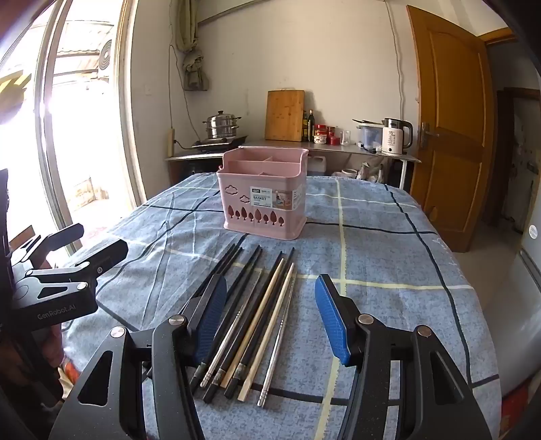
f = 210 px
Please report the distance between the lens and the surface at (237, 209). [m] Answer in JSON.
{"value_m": 0.37}
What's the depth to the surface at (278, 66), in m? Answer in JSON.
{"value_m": 1.35}
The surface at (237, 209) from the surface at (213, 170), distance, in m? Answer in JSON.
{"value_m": 1.32}
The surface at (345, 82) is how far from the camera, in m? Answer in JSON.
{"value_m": 1.28}
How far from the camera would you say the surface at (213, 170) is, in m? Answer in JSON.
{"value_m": 1.57}
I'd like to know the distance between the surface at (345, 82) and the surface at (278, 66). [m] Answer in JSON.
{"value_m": 0.57}
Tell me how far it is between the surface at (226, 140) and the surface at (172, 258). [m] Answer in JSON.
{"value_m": 1.24}
